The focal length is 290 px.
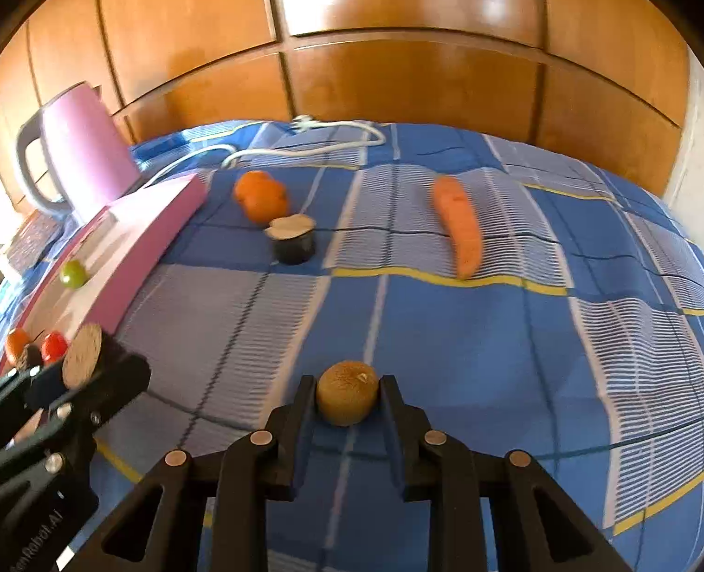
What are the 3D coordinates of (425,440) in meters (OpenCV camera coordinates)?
(0.022, 0.045, 0.074)

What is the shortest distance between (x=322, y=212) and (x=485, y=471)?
0.21 m

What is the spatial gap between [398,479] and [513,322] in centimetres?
11.8

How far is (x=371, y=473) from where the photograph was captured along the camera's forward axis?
9.8 cm

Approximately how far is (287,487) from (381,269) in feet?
0.47

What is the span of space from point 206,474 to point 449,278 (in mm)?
163

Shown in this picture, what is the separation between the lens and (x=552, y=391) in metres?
0.11

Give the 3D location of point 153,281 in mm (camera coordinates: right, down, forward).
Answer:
(-162, -7, 193)

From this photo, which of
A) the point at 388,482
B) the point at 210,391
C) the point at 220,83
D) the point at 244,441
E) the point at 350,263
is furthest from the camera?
the point at 220,83

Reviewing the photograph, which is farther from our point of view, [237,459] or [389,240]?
[389,240]

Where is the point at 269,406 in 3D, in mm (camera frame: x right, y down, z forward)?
(-39, 57, 122)

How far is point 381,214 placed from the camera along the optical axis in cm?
22.3

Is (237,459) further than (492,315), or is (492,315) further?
(492,315)

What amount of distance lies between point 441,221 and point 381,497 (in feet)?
0.62

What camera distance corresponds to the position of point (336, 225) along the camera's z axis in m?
0.22

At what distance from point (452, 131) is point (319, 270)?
30.4 cm

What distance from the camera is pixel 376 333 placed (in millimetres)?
149

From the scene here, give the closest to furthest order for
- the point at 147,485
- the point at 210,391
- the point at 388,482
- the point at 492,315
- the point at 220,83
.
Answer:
the point at 147,485
the point at 388,482
the point at 210,391
the point at 492,315
the point at 220,83

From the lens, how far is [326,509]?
88mm

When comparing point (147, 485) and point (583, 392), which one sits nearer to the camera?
point (147, 485)

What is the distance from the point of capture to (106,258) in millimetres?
226

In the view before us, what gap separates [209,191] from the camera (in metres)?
0.28

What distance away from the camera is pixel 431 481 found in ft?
0.20
